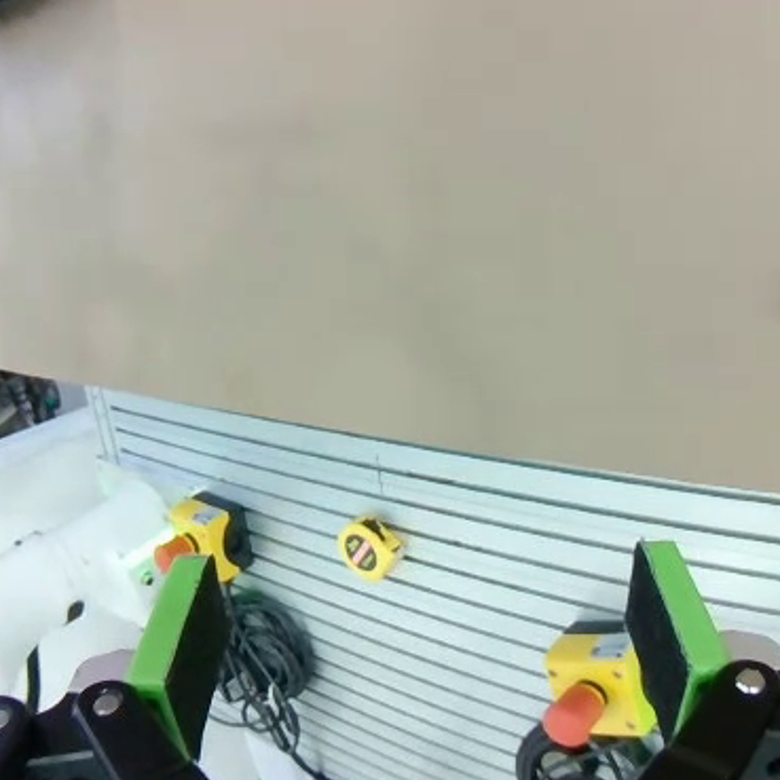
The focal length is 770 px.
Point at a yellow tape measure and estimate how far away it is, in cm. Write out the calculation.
Location: (368, 548)
Endpoints: (349, 526), (389, 567)
Span in pixels = √((389 − 349)² + (567 − 526)²) = 57 px
Real span ≈ 5.4 cm
Depth = focal length × real span / span in pixels = 770 × 5.4 / 57 = 72.9 cm
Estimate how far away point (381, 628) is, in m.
0.77
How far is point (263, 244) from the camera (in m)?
0.50
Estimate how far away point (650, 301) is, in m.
0.35
